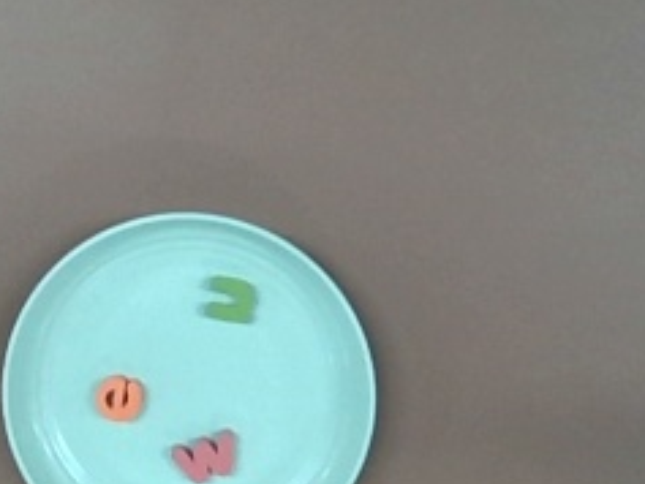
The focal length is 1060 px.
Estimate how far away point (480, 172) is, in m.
0.56
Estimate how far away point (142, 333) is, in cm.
57.6
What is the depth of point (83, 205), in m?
0.57
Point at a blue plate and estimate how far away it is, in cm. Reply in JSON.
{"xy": [186, 371], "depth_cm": 57.8}
